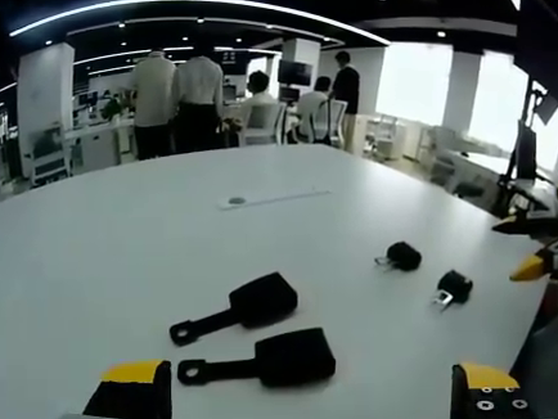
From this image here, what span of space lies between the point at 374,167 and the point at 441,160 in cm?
155.0

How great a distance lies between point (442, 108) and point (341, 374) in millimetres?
4791

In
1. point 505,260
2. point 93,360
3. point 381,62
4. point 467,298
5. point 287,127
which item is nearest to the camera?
point 93,360

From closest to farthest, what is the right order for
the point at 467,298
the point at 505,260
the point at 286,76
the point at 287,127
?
the point at 467,298
the point at 505,260
the point at 287,127
the point at 286,76

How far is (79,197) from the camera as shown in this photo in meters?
0.65

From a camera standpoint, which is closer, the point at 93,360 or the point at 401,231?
the point at 93,360

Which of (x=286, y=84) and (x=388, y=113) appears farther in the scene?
(x=388, y=113)

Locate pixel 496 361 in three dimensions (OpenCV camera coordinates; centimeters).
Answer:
(27.5, 19.0, 22.2)

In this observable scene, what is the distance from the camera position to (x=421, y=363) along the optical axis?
243 mm

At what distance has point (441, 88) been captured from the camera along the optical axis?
145.14 inches

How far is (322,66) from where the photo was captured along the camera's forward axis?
563.6 cm

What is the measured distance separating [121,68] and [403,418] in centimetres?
674.6

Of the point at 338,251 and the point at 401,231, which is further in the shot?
the point at 401,231

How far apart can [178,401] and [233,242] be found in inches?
11.69

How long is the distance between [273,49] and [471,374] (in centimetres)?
684.6

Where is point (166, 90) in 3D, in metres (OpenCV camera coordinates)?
(-1.089, -1.146, 2.277)

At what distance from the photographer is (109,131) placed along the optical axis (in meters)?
2.62

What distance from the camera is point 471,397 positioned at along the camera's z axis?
0.187 feet

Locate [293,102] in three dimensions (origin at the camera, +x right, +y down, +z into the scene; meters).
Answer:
(0.173, -1.461, 3.498)

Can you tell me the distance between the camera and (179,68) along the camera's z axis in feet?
7.20

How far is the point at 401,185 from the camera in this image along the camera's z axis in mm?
832

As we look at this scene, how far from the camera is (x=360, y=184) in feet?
2.63

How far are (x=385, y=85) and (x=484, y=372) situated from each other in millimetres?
5547
